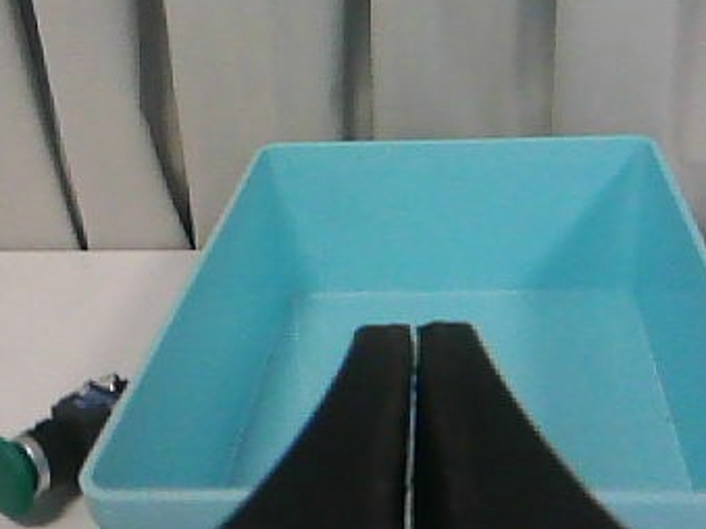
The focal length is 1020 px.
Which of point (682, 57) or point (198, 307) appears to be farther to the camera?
point (682, 57)

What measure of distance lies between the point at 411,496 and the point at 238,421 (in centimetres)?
43.8

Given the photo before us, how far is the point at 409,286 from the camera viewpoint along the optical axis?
0.64 metres

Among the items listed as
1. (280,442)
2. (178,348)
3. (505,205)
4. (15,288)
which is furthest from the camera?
(15,288)

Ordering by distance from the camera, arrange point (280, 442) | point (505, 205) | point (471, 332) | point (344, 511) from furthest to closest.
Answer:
point (505, 205) → point (280, 442) → point (471, 332) → point (344, 511)

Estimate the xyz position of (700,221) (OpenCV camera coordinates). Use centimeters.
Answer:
(23.4, -2.8, 68.2)

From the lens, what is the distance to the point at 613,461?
493 mm

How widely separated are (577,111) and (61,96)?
0.33m

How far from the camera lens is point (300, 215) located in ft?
2.04

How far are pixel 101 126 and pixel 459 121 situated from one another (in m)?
0.23

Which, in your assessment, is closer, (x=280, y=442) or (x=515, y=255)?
(x=280, y=442)

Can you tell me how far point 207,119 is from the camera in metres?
0.67

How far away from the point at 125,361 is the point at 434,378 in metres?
0.53

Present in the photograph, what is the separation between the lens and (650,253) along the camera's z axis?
1.849 feet

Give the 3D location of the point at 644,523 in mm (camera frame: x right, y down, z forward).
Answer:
(92, 81, 332)

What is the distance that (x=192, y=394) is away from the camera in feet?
1.51

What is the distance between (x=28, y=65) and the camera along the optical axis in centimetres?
67.1

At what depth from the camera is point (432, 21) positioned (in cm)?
60.9

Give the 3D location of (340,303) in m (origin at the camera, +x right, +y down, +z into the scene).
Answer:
(-0.007, 0.023, 0.635)

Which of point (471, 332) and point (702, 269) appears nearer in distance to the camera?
point (471, 332)

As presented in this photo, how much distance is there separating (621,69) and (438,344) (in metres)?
0.54

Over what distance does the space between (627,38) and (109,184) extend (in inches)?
14.00

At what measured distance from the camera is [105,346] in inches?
24.43
